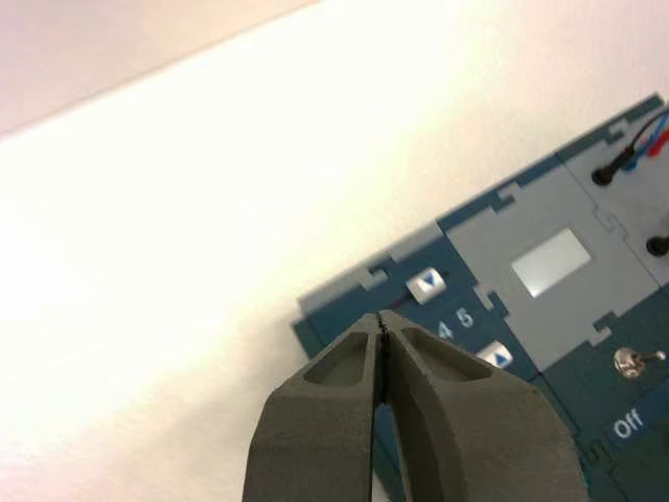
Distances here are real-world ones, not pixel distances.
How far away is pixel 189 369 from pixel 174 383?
11 millimetres

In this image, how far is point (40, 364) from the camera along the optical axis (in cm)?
26.2

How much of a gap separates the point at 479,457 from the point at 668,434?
25.2cm

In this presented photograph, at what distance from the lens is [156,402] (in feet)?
0.826

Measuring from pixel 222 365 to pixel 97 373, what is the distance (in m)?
0.070

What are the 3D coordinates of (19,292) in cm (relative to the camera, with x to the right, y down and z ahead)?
(-19.2, 2.5, 28.0)

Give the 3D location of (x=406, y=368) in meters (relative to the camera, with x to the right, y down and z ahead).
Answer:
(0.016, 0.027, 0.102)

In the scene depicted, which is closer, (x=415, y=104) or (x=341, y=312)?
(x=341, y=312)

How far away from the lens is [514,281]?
267mm

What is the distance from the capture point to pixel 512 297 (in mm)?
264

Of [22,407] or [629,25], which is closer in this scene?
[22,407]

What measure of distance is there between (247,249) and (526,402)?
8.88 inches

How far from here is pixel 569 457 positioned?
68mm

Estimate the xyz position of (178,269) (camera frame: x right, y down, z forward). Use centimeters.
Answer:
(-9.4, 1.1, 27.6)

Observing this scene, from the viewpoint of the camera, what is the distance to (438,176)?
1.072ft

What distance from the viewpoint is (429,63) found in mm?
394

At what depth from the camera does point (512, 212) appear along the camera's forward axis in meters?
0.280

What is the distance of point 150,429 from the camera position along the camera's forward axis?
0.247 m

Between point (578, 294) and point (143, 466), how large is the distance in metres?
0.264

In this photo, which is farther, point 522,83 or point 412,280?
point 522,83

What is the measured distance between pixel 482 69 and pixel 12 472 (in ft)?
1.440
